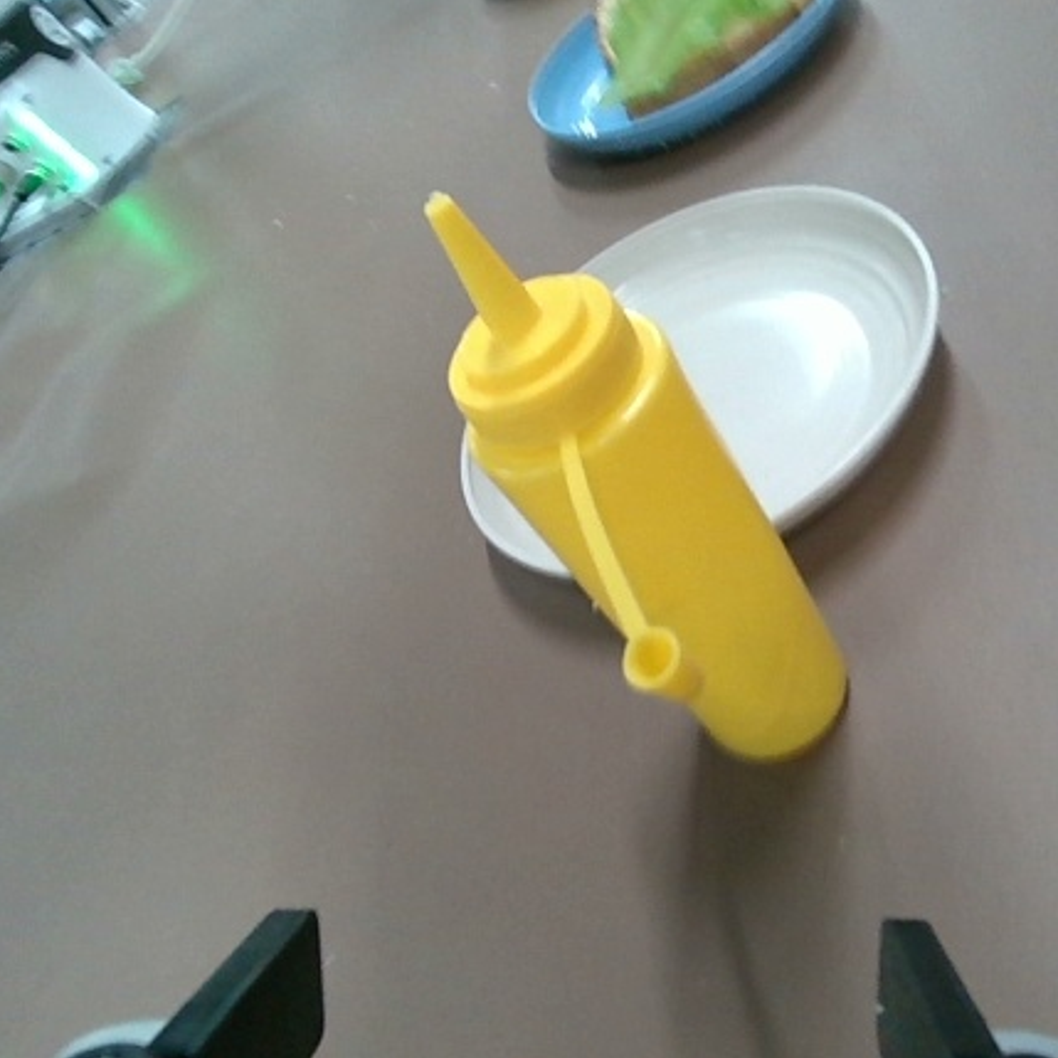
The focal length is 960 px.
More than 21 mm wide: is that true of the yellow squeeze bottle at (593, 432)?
Yes

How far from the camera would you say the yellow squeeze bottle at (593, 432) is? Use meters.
Depth: 0.181 m.

